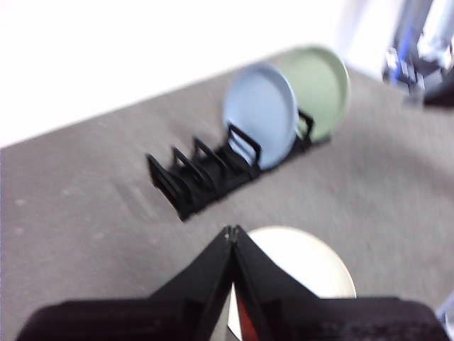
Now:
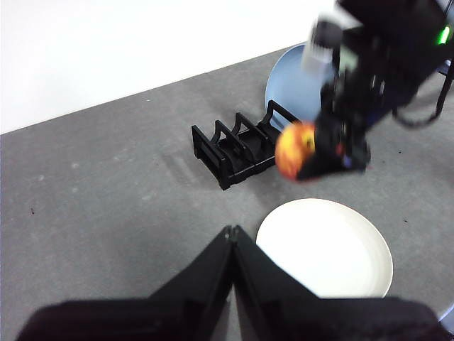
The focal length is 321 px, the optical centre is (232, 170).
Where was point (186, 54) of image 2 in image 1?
[142, 74]
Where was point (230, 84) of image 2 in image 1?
[190, 104]
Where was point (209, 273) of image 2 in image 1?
on the gripper
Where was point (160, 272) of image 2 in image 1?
hidden
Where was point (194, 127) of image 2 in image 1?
[148, 156]
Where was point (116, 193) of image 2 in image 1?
[65, 233]
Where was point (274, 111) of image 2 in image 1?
[234, 133]
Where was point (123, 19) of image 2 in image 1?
[70, 41]
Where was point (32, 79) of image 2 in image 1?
out of view
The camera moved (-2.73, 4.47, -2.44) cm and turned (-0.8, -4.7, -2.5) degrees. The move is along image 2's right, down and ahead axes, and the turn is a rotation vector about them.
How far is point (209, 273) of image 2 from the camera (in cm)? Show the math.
In image 1: it moves with the camera, so can't triangulate
Depth by eye ≈ 9.0 cm
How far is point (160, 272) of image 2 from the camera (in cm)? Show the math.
In image 1: hidden, so can't triangulate
Depth by eye ≈ 49.1 cm
